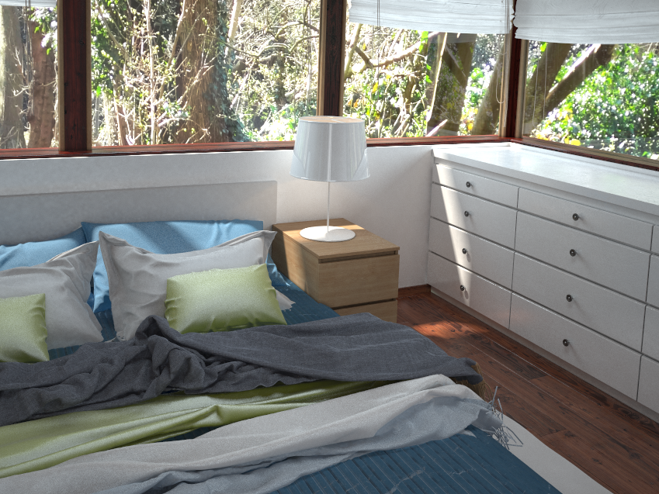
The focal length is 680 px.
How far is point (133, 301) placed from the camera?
2.80m

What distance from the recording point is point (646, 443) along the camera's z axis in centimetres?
272

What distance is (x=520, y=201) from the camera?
11.0 ft

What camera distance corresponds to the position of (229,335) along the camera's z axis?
244 centimetres

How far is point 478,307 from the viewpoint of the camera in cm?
377

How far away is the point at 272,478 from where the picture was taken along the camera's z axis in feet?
6.19

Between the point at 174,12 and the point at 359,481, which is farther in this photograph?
the point at 174,12

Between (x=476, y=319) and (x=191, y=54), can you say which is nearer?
(x=191, y=54)

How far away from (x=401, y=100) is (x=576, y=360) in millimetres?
1732

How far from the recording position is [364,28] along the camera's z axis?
3738 millimetres

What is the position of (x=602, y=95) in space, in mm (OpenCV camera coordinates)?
(1528, -842, 3681)

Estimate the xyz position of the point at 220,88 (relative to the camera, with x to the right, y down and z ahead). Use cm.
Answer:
(-57, -83, 348)

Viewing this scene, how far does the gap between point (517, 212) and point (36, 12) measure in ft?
8.17

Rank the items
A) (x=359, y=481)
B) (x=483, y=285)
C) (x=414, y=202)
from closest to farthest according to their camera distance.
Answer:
(x=359, y=481), (x=483, y=285), (x=414, y=202)

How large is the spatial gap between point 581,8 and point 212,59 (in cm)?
205

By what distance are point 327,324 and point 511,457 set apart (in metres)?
0.78

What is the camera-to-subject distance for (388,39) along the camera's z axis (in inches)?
151

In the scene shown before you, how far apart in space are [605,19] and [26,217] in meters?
3.05

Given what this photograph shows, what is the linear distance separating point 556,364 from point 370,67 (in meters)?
1.86

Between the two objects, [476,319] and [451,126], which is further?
[451,126]

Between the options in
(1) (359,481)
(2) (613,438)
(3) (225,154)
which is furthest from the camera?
(3) (225,154)

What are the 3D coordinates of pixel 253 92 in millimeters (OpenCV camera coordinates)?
(-409, -824, 3559)

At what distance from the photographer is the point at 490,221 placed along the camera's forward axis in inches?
141
